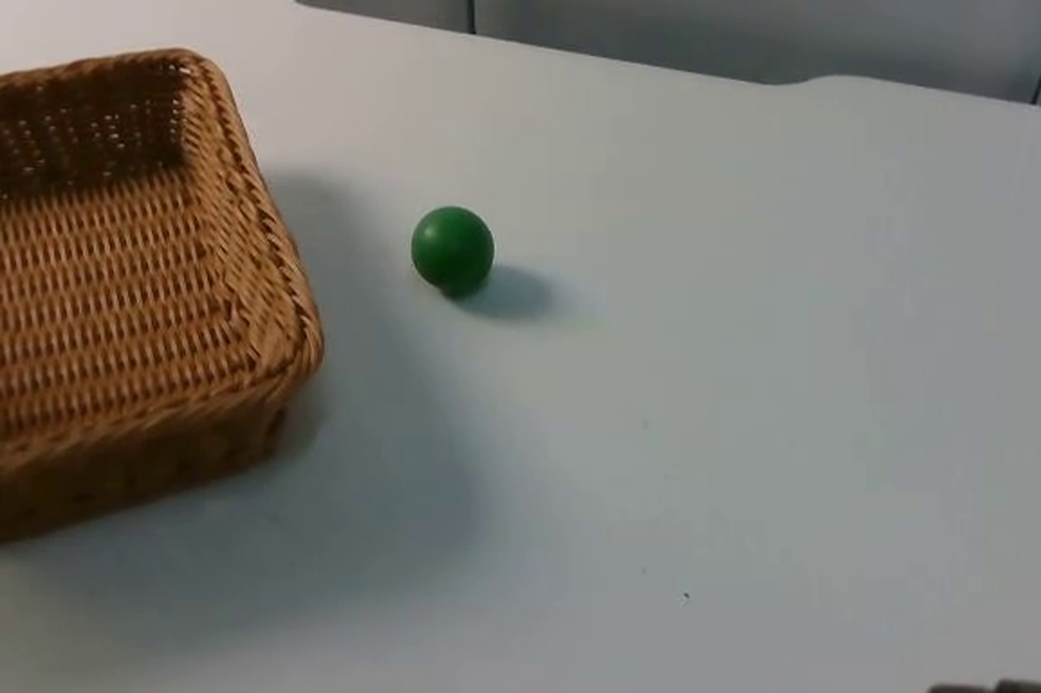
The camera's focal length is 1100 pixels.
width (the ball near x=451, y=235) = 1.7 in.
distance between the basket near x=163, y=329 and the ball near x=451, y=235 = 5.9 in.
